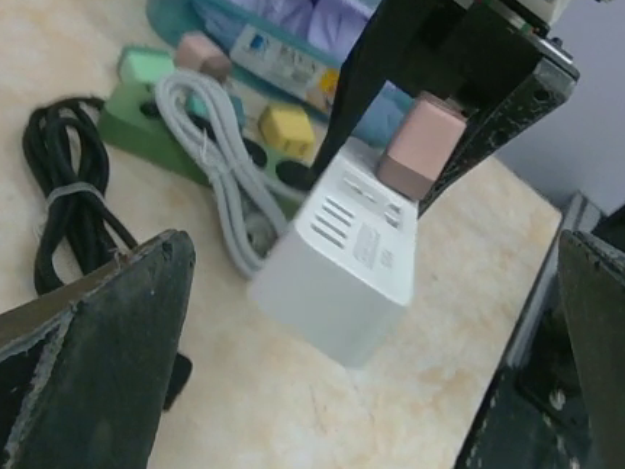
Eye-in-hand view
(1) The green power strip gets reached by a sideways scan starting at the image centre if the scan goes which way, left or right?
Solution: Left
(2) Swinging the camera to the left, is the pink plug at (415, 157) lost from view later or earlier than the middle of the current shot?
Solution: Earlier
(3) Tapping the pink plug on its right side as the camera sees it: will that move the pink plug away from the green power strip?
Solution: No
(4) In a depth visualization where nearer surfaces are drawn brighter, which would appear darker, the pink plug or the green power strip?
Solution: The green power strip
